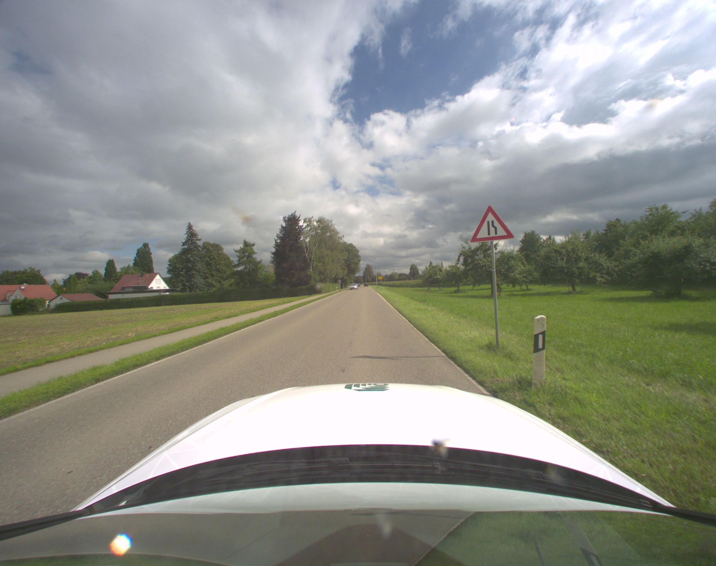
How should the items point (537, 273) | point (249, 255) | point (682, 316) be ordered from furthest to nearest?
point (249, 255)
point (537, 273)
point (682, 316)

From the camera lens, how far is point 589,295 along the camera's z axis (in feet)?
84.6

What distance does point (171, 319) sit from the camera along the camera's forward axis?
25298 millimetres

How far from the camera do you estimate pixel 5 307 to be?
2985 inches

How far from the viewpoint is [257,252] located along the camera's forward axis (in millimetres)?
72084

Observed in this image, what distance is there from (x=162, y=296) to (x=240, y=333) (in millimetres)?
75823

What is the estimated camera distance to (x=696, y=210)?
34.3 m

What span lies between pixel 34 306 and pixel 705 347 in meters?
120

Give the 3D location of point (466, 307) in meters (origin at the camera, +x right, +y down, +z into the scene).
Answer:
(5.61, 1.40, 14.52)

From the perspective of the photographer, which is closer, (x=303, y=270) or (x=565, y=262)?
(x=565, y=262)

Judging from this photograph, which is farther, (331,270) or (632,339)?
(331,270)

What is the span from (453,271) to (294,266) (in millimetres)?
38448

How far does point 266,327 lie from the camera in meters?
9.98

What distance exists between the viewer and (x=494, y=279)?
1105 inches

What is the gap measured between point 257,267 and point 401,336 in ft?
229

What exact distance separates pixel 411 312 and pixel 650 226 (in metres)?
46.4

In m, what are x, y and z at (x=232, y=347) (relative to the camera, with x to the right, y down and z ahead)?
(-3.29, 1.66, 6.77)

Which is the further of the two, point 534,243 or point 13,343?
point 534,243

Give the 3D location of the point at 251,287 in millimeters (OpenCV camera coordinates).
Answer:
(-28891, 1604, 69494)

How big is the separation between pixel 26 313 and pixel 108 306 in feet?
87.3

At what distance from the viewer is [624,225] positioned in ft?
154

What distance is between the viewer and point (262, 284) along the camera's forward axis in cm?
7106

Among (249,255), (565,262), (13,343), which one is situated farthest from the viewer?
(249,255)
